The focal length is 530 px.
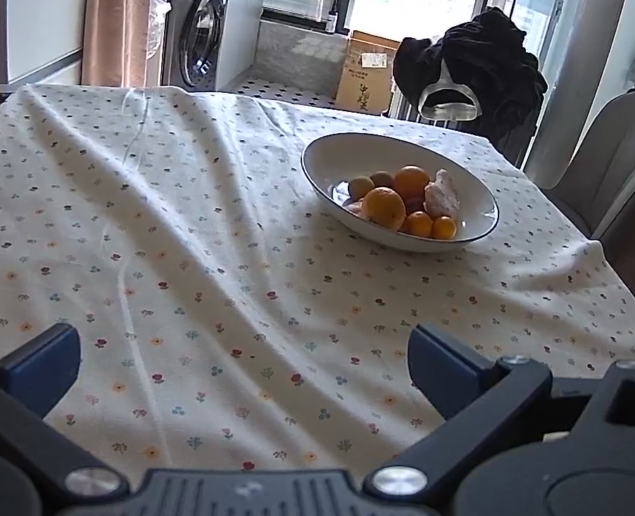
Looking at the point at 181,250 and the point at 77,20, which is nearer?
the point at 181,250

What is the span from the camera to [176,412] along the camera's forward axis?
283 mm

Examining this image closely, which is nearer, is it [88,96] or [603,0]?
[88,96]

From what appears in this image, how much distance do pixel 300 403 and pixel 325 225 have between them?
8.08 inches

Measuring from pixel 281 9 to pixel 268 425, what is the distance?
9.727ft

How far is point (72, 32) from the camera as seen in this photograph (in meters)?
1.13

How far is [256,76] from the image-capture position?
2.96 m

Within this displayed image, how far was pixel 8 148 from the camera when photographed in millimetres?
454

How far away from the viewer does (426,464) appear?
69 mm

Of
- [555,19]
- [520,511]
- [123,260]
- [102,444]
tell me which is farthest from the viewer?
[555,19]

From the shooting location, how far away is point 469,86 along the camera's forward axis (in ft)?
4.42

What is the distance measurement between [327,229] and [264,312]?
0.13 m

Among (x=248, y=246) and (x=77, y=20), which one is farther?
(x=77, y=20)

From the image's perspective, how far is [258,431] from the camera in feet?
0.94

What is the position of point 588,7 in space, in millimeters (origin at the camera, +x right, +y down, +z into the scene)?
(791, -670, 1211)

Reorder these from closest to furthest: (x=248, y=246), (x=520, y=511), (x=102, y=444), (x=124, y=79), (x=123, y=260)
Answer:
(x=520, y=511), (x=102, y=444), (x=123, y=260), (x=248, y=246), (x=124, y=79)

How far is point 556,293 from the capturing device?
474 mm

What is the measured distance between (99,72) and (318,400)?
125.8 centimetres

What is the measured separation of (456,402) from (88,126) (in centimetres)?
53.9

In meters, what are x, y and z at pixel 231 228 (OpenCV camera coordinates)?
(-0.073, -0.025, 0.442)

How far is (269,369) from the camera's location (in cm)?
32.7

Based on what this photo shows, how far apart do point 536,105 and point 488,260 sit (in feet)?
3.38

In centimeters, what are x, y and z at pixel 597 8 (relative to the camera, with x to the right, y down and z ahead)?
(81.3, -66.2, 119.5)
